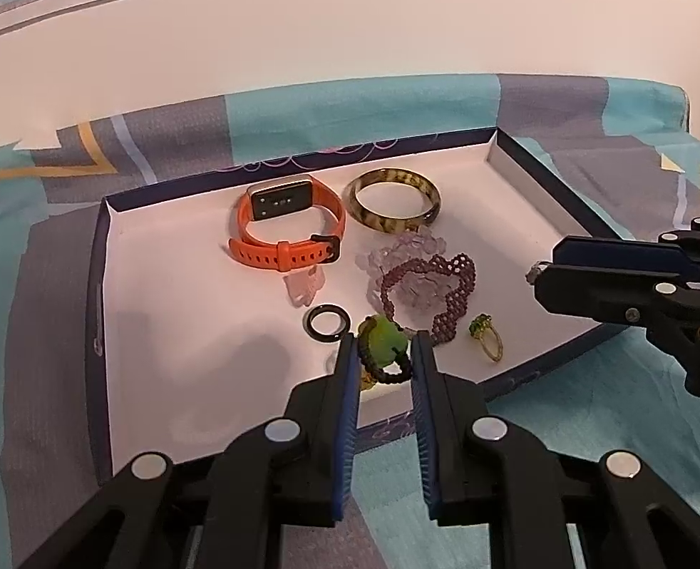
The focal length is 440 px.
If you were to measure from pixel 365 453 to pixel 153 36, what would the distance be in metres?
0.308

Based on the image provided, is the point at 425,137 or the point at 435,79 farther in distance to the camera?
the point at 435,79

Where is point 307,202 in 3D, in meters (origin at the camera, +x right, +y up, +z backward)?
(-0.028, 0.053, -0.280)

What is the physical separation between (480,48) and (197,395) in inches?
14.67

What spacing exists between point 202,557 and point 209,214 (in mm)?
249

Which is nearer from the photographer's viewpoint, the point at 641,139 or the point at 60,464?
the point at 60,464

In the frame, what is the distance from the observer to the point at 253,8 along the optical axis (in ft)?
0.906

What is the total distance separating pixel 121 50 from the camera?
26.3cm

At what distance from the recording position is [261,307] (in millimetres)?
231

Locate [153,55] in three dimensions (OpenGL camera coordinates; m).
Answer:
(-0.153, 0.167, -0.276)

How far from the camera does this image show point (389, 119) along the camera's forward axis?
35.7cm

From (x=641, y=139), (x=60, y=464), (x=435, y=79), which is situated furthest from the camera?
(x=641, y=139)

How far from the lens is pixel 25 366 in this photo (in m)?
0.192

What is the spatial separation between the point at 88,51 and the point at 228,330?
23.9 centimetres

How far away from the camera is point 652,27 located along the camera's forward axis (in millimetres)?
385

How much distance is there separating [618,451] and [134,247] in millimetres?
271

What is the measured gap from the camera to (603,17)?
0.361 m

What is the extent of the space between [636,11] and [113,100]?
0.564 m

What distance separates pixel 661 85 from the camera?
1.467 feet

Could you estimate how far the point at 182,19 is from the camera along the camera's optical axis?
264 mm

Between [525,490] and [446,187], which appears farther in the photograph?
[446,187]

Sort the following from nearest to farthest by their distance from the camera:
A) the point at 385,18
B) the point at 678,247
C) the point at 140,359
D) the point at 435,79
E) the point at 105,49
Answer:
1. the point at 678,247
2. the point at 140,359
3. the point at 105,49
4. the point at 385,18
5. the point at 435,79

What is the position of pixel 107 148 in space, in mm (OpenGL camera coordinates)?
(-191, 99, -292)
